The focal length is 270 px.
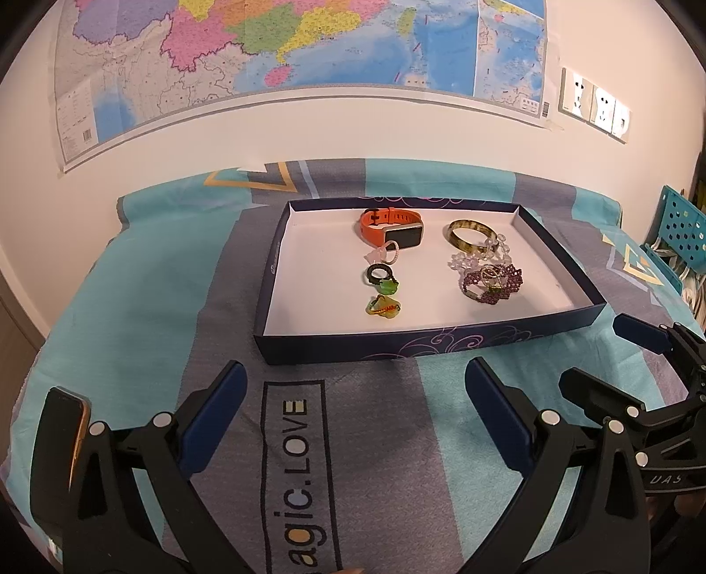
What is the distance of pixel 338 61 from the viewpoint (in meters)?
0.27

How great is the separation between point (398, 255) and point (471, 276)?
0.07 metres

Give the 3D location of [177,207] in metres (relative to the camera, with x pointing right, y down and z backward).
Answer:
(-0.282, -0.126, -0.356)

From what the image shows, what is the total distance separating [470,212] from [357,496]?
0.32 metres

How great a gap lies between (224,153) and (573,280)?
479mm

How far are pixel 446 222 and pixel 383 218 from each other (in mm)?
78

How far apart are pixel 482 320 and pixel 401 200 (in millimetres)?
165

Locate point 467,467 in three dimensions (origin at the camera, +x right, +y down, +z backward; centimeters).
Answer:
(6.6, 10.4, -12.1)

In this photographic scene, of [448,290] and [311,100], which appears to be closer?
[448,290]

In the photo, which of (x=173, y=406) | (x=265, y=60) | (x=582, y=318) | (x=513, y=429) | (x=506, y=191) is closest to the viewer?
(x=513, y=429)

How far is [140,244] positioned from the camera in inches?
11.45

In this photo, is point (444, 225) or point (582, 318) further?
point (444, 225)

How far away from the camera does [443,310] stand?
209mm

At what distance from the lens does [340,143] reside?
34.8 cm

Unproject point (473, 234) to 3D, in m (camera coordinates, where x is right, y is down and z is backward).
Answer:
(0.141, -0.061, -0.293)

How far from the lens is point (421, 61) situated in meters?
0.27

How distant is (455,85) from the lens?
0.29m

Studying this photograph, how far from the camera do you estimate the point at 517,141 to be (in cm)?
34.0

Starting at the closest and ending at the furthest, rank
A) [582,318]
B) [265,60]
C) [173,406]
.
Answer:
[173,406] → [582,318] → [265,60]

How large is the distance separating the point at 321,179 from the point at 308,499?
36.6cm

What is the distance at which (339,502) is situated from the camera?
0.11 meters

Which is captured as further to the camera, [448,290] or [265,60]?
[265,60]

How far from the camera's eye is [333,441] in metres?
0.14
